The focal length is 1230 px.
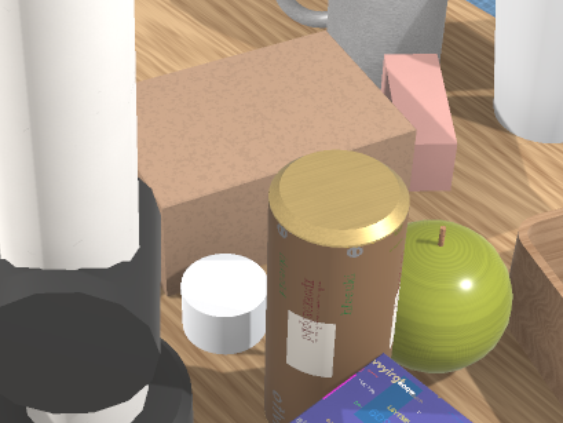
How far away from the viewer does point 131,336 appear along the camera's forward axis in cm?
43.8

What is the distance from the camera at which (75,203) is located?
408mm

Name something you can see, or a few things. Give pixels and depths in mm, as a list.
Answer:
- box (248,137): 598 mm
- cylinder (225,303): 564 mm
- can (329,274): 456 mm
- cup (560,32): 634 mm

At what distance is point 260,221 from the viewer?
59.7 cm

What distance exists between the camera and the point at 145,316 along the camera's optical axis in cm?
43.6

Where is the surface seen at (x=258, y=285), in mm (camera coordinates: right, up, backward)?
(-11, -34, -573)

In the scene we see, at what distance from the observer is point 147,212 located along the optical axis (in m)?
0.476

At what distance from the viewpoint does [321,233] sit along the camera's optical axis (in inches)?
17.56

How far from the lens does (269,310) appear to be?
0.496 m

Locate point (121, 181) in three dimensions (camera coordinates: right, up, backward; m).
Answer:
(-0.054, 0.010, -0.417)

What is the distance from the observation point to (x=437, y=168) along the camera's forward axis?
65.2cm
